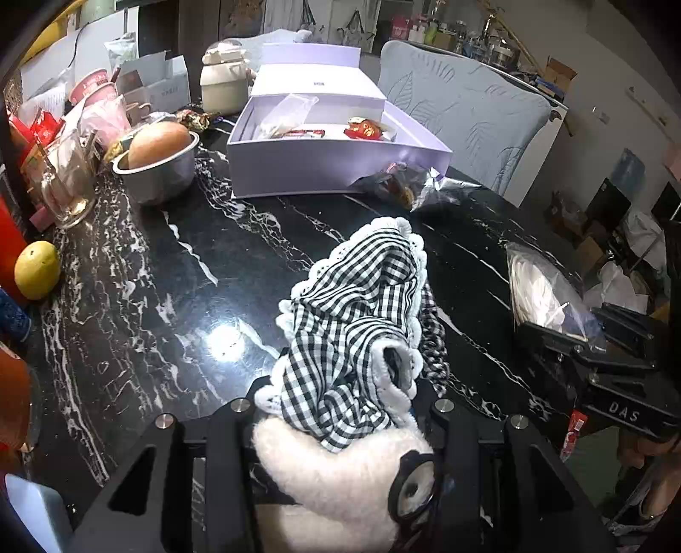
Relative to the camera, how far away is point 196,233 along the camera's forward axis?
7.74 inches

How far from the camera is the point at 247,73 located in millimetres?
354

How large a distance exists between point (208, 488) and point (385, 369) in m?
0.066

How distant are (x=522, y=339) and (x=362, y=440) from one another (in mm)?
136

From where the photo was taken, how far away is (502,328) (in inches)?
6.84

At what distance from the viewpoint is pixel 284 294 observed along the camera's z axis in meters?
0.170

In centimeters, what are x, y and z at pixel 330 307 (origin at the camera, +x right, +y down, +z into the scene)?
(-0.3, 0.7, 9.7)

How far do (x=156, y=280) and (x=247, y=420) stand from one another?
0.147 m

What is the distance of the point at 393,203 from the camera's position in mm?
229

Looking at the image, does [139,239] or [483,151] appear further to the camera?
[483,151]

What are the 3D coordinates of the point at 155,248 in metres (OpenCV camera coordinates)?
(-0.158, -0.034, 0.182)

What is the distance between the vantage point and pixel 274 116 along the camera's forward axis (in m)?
0.289

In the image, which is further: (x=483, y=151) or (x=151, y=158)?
(x=483, y=151)

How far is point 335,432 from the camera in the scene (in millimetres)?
77

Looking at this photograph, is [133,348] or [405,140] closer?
[133,348]

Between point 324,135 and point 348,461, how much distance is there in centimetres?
36.9

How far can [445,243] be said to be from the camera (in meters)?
0.223

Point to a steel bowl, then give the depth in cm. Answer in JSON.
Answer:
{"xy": [157, 174], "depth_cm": 17.9}

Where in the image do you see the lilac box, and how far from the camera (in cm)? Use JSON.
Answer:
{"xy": [336, 169], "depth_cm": 22.6}

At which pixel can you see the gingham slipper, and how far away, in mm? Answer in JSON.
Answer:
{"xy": [357, 314], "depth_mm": 97}

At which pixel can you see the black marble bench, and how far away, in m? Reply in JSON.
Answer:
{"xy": [141, 306], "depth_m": 0.149}
